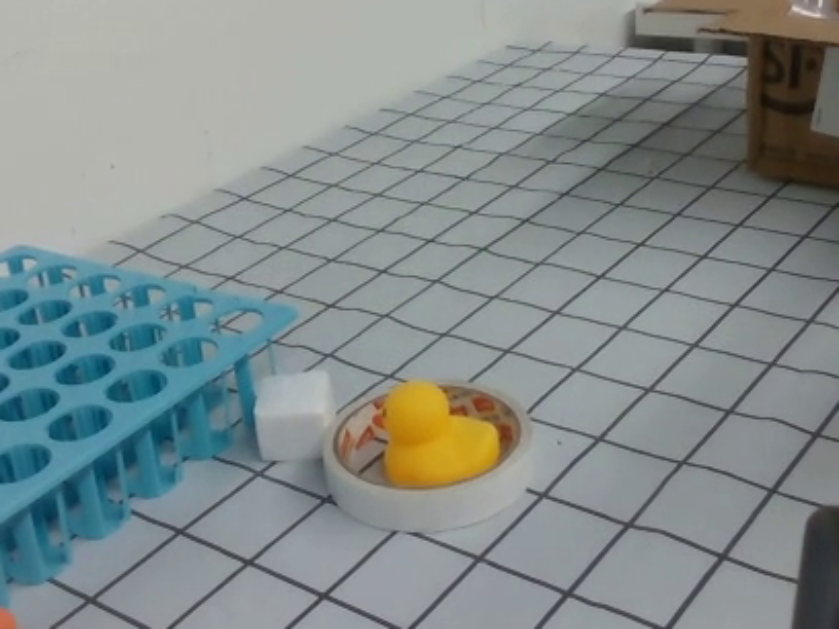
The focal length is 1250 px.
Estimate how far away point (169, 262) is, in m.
0.793
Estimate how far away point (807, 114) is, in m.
0.771
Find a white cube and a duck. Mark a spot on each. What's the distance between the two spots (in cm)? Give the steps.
White cube: at (295, 401), depth: about 56.3 cm
Duck: at (441, 447), depth: about 52.5 cm
Difference in the image plane: about 6.7 cm
Depth difference = 56.3 - 52.5 = 3.8 cm
Straight-line distance = sqrt(difference in the image plane^2 + depth difference^2) = sqrt(6.7^2 + 3.8^2) = 7.7 cm
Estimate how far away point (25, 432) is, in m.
0.516
